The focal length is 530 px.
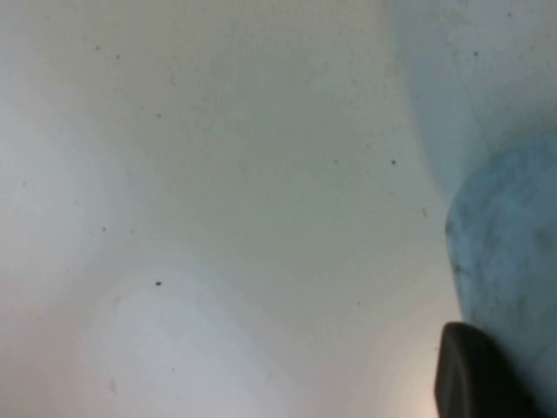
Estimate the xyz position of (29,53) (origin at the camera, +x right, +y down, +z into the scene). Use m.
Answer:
(-0.077, -0.052, 0.167)

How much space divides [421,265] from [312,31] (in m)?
0.095

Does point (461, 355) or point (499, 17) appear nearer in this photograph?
point (461, 355)

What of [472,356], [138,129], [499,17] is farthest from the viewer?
[138,129]

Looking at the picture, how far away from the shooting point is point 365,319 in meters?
0.214

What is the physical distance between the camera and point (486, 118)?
6.74 inches

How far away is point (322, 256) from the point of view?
0.200 m

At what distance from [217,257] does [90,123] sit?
0.216 feet

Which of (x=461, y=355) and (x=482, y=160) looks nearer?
(x=461, y=355)

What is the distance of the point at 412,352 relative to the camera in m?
0.222

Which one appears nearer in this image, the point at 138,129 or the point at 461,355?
the point at 461,355

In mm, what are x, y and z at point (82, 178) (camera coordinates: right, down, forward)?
(-69, -15, 188)

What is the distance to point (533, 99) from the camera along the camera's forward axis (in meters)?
0.167

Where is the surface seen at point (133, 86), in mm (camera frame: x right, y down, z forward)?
(-46, -43, 171)

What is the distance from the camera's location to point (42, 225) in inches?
7.82

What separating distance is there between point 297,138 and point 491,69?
63 mm

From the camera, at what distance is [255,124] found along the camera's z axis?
0.574 ft

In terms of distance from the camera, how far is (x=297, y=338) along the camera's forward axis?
221mm

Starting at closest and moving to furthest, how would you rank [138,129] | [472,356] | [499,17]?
[472,356], [499,17], [138,129]

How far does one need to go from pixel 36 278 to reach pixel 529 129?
0.617ft

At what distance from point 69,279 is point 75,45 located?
9.3cm

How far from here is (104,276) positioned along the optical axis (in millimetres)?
209

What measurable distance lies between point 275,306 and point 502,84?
115 mm
